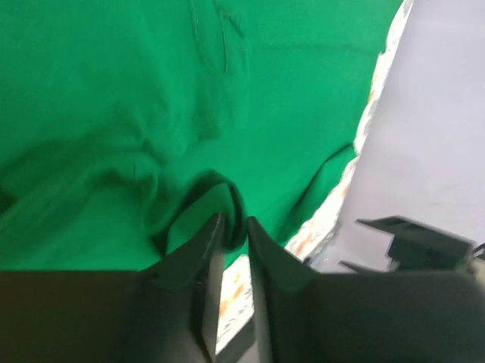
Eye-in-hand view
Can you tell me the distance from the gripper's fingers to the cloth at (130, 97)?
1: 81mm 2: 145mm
1
